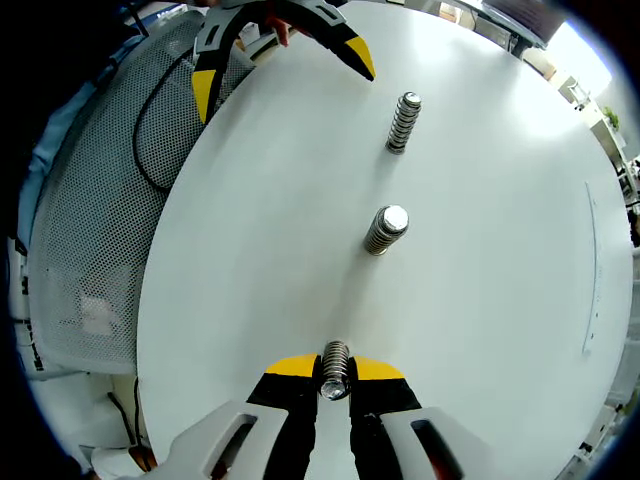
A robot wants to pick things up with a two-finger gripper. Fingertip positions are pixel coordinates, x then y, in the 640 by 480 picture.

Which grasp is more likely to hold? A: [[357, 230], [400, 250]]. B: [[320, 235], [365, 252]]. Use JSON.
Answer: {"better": "A", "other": "finger_hits_object"}

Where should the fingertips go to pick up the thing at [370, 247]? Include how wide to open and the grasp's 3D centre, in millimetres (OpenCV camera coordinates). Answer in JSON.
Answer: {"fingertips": [[355, 214], [405, 256]], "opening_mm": 37, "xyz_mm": [29, -11, 117]}

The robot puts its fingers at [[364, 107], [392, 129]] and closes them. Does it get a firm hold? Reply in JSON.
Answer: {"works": false, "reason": "finger_hits_object"}

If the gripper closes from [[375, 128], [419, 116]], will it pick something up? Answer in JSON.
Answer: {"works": true}

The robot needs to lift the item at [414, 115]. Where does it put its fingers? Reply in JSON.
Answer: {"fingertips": [[377, 117], [426, 136]]}

